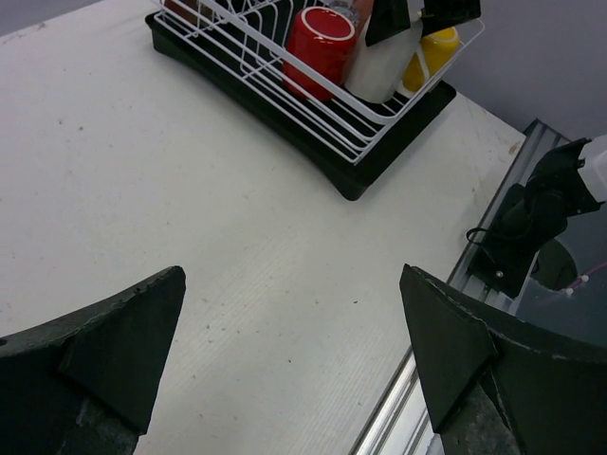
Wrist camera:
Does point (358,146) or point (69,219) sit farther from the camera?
Point (358,146)

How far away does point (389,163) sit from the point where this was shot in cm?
50.4 cm

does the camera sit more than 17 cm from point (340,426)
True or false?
True

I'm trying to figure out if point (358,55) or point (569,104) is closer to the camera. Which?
Point (358,55)

